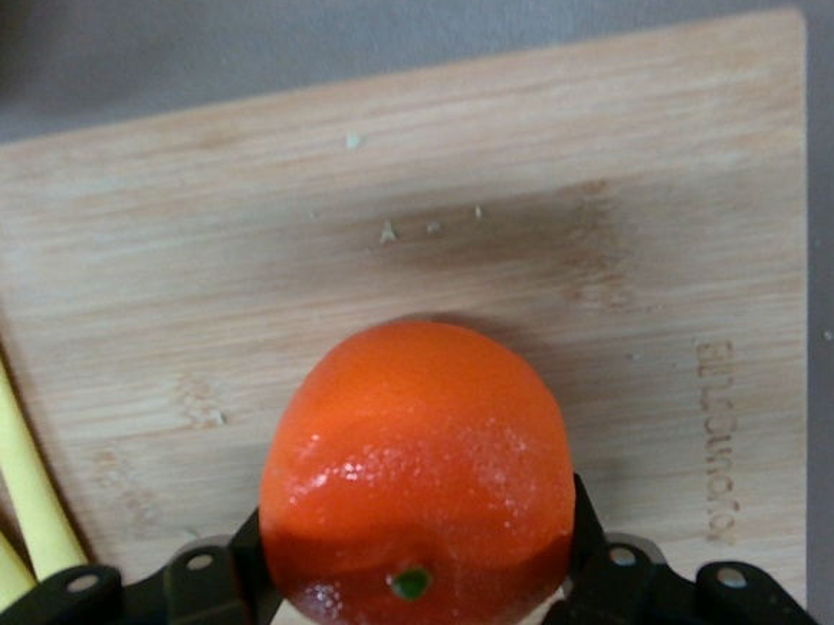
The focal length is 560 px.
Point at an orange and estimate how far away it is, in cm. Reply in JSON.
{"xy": [417, 503], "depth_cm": 10.9}
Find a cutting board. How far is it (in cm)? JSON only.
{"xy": [590, 201], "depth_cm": 14.6}
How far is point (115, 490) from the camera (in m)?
0.177
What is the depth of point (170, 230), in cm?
15.4
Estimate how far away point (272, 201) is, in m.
0.150
